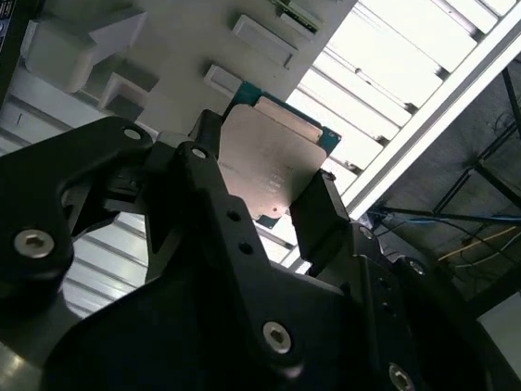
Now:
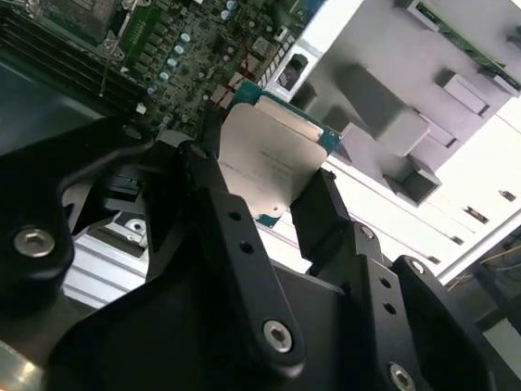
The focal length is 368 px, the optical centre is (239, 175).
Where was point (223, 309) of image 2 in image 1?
on the gripper
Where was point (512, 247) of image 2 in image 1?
[469, 244]
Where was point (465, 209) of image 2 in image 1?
hidden
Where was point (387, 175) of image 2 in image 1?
hidden
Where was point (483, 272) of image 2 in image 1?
[441, 269]
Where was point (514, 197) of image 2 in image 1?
[360, 171]
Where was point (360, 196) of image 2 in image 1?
hidden
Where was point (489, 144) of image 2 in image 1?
[315, 105]
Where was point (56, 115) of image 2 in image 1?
out of view
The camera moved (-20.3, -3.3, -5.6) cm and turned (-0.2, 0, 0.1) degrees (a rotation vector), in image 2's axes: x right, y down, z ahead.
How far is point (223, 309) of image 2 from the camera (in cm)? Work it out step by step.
Match in image 1: it moves with the camera, so can't triangulate
Depth by eye ≈ 6.6 cm
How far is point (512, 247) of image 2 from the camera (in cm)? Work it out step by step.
Match in image 1: (469, 244)
Lens distortion: small
Corrected for the turn = (469, 244) rotated by (0.2, 0, -0.1) degrees = (469, 242)
Parallax in x = 469 - 512 = -43 px
Pixels from centre = 469 - 239 = 230 px
Depth = (focal length · move right - pixels from centre · move ahead) / parallax = (368 · (-20.3) - 230 · (-5.6)) / (-43) = (-7470.4 - (-1288)) / (-43) = -6182.4 / (-43) = 143.8 cm
